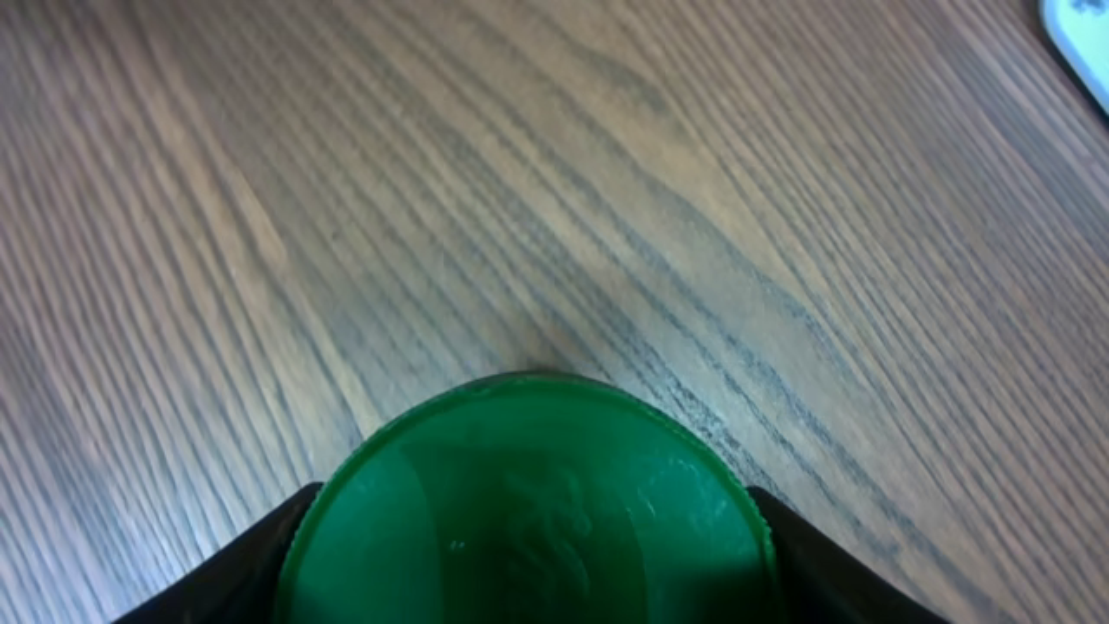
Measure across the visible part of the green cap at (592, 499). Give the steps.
Real size ~ 5.5 cm
Edge pixels: (317, 499), (751, 499)
Size in pixels = 751 - 317 = 434 px
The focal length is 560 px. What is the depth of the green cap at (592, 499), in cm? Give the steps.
Distance from the camera = focal length * real size / size in pixels = 560 * 5.5 / 434 = 7.1 cm
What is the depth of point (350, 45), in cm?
16.9
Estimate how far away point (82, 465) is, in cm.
15.1
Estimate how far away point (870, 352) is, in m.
0.16
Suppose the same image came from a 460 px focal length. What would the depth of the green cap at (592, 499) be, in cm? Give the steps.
Distance from the camera = focal length * real size / size in pixels = 460 * 5.5 / 434 = 5.8 cm
